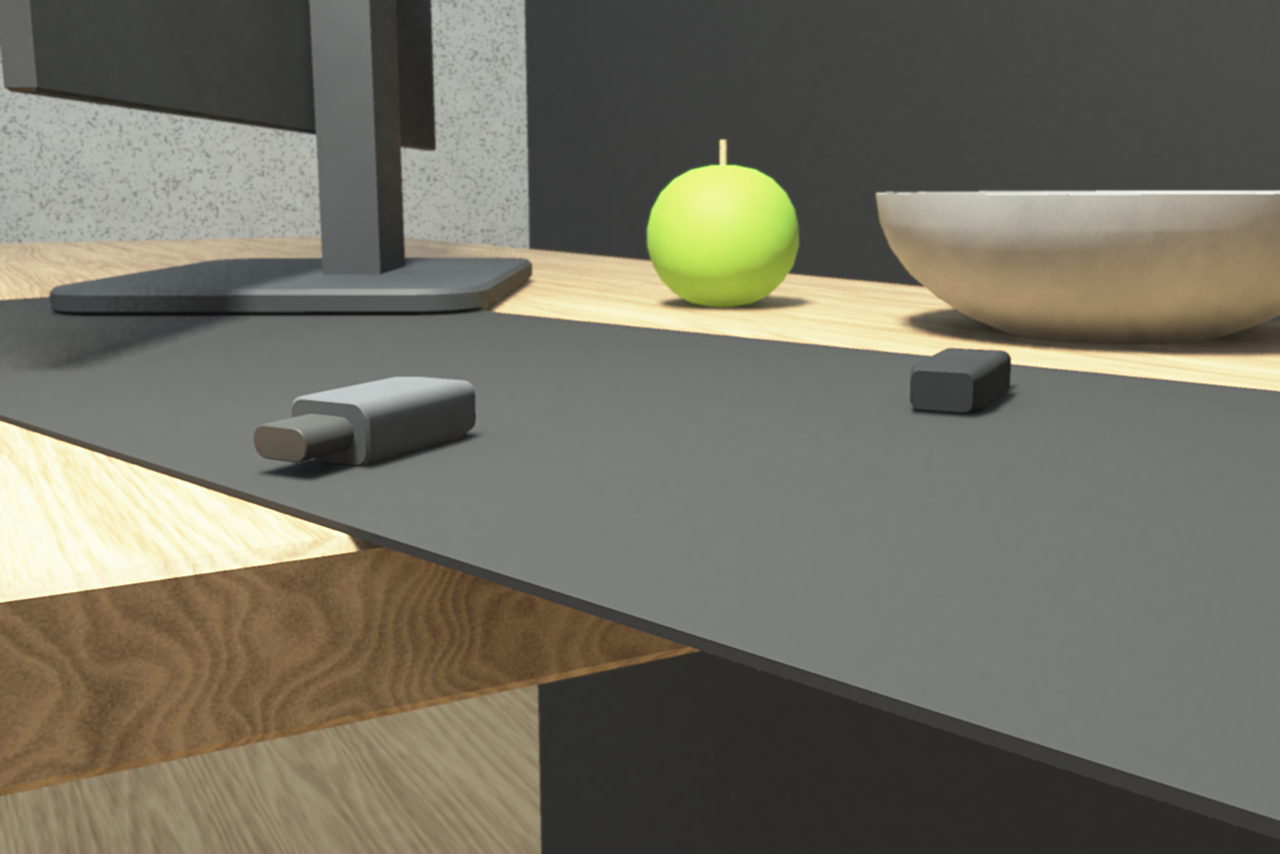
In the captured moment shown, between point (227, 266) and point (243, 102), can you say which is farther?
point (227, 266)

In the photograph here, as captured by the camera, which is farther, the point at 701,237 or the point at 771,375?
the point at 701,237

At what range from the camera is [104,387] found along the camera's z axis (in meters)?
0.313

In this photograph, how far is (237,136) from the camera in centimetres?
247.8

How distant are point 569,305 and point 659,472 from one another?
329 millimetres

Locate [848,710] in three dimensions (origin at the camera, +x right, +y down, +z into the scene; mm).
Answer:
(161, 219, 1002)

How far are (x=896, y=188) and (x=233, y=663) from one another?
30.78 inches

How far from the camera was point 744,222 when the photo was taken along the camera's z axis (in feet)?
1.632

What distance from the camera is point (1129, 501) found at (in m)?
0.197

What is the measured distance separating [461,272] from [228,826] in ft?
4.412

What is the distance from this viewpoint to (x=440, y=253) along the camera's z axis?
0.962 metres

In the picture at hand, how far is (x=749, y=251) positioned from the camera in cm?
49.9

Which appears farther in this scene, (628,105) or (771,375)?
(628,105)

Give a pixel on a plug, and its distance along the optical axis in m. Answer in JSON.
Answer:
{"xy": [370, 421], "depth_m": 0.221}

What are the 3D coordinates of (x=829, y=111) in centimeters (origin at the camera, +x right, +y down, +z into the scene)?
(13.9, -23.2, 95.4)

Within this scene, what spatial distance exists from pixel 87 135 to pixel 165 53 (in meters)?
2.241

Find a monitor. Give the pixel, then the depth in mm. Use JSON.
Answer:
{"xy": [278, 87], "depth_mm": 503}

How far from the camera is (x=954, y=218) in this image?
0.386m

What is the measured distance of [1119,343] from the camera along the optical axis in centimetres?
40.3
